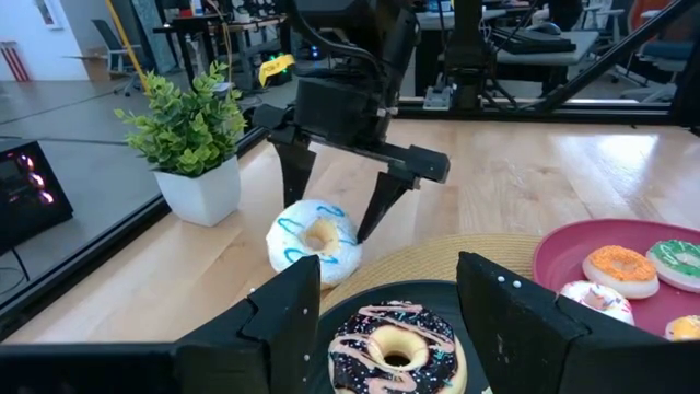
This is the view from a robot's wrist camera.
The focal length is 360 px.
(1) What is the Euclidean distance between the spot at column 630, row 84 and the chocolate donut at column 396, row 349?
Solution: 13.7 ft
(2) Looking at this photo, is the chocolate donut at column 396, row 349 or the spot at column 73, row 171 farther from where the picture was taken?
Solution: the spot at column 73, row 171
(3) Compute the depth of the spot at column 673, row 245 in camera coordinates.
Solution: 1.0 ft
(4) please estimate depth for the spot at column 171, row 218
Solution: 1.4 ft
